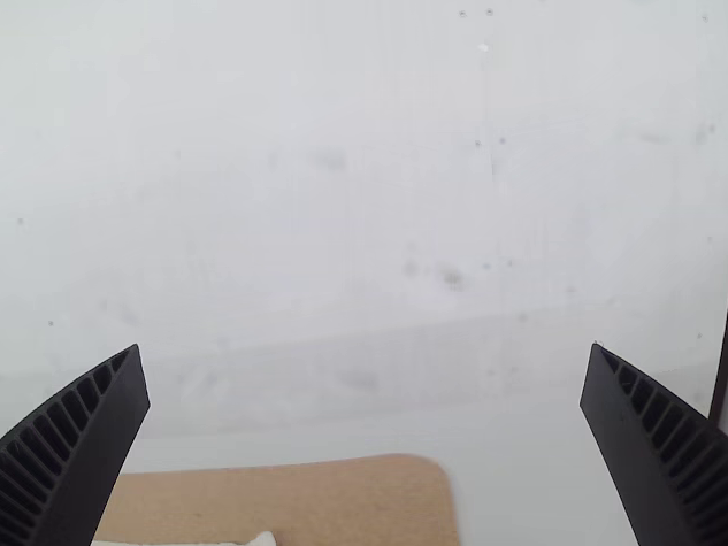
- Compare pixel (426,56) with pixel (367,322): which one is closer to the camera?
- Pixel (426,56).
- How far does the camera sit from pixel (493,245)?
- 73.8 cm.
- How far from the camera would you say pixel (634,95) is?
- 65.7 cm.
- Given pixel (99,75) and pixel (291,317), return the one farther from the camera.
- Pixel (291,317).
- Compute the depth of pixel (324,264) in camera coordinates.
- 75.1 cm.
